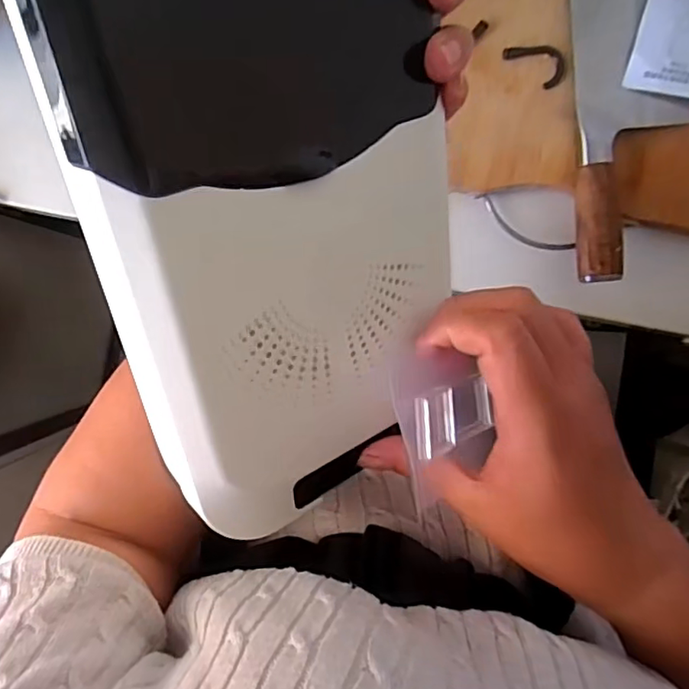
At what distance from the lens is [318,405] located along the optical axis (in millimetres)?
240

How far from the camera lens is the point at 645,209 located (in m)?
0.50

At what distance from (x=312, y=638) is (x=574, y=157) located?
1.418 feet

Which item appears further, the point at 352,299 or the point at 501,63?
the point at 501,63

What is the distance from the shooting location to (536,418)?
219 millimetres

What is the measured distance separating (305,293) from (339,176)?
44mm

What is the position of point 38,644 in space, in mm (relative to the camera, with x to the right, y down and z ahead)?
(-111, 108, 191)

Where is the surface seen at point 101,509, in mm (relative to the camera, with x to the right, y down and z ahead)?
(-114, 77, 252)

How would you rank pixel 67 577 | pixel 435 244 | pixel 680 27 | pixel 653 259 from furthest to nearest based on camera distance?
pixel 653 259
pixel 680 27
pixel 435 244
pixel 67 577

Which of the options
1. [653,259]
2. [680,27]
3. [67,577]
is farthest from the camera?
[653,259]

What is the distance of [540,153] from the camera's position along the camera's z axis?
491 mm

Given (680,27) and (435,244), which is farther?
(680,27)

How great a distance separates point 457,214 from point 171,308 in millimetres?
373

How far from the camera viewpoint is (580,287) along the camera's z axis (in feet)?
1.78

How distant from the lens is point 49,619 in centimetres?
20.1

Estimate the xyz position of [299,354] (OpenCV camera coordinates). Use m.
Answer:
(-0.020, 0.004, 0.225)

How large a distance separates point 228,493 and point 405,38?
18.8 centimetres

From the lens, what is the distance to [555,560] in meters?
0.24

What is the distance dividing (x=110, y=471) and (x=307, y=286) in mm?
131

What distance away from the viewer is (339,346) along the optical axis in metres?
0.24

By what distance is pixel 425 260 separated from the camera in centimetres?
25.5

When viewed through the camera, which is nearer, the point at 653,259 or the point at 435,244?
the point at 435,244

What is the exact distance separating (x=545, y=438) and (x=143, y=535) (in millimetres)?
181
